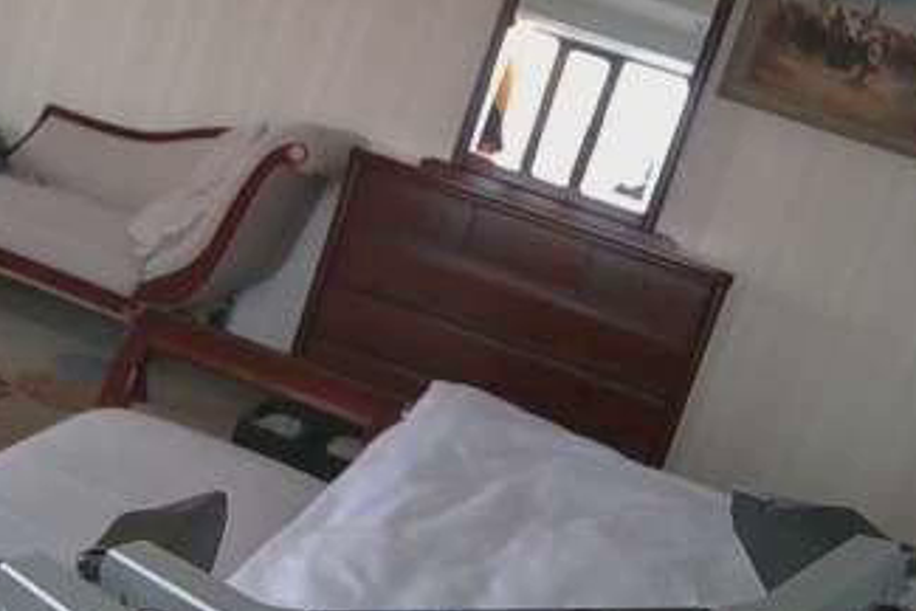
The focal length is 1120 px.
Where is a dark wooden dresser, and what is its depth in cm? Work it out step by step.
Position in the image: (458, 274)
Edge pixels: (326, 247), (695, 370)
Size in the image = √((695 − 326)² + (370 − 247)²) = 389 px
Real size ≈ 113.1 cm
Depth = focal length × real size ÷ size in the image = 1120 × 113.1 ÷ 389 = 325.6 cm
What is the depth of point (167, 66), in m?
3.822
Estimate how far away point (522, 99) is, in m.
3.631
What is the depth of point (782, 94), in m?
3.526
